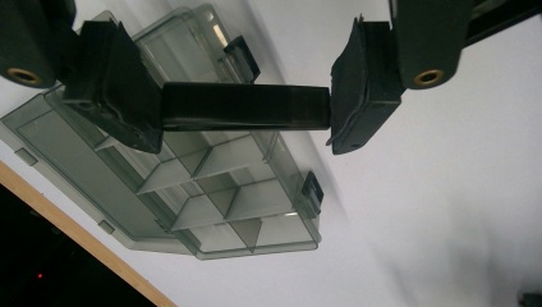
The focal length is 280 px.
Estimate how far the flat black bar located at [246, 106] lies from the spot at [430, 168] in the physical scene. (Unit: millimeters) 180 mm
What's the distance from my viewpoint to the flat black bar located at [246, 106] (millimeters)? 87 mm
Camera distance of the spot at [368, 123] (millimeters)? 72 mm
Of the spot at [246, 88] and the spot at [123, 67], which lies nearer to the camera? The spot at [123, 67]
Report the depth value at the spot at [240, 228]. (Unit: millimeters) 247 mm
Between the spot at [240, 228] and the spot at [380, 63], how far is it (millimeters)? 210 mm
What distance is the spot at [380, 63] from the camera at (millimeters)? 63 mm
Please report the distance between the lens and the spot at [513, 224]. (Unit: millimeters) 226 mm
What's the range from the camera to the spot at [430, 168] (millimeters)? 211 mm
